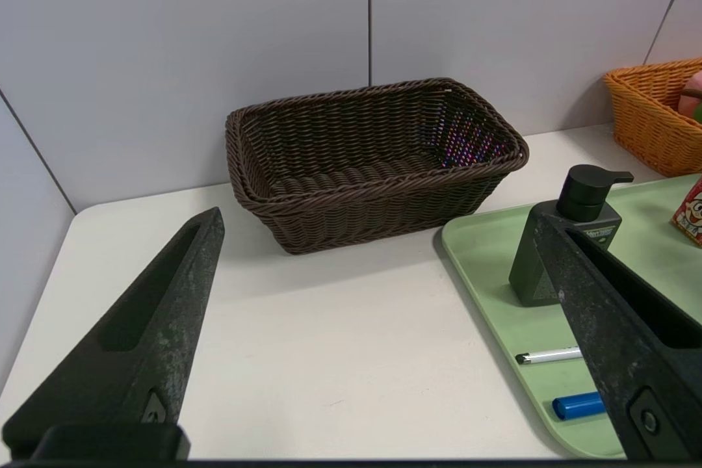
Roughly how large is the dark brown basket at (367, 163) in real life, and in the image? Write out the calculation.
Actual size ≈ 29.3 cm
Edge pixels: (232, 187), (518, 134)
Size in pixels = √((518 - 232)² + (187 - 134)²) = 291 px
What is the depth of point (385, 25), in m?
0.48
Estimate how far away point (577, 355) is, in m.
0.35
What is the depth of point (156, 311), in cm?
8.3
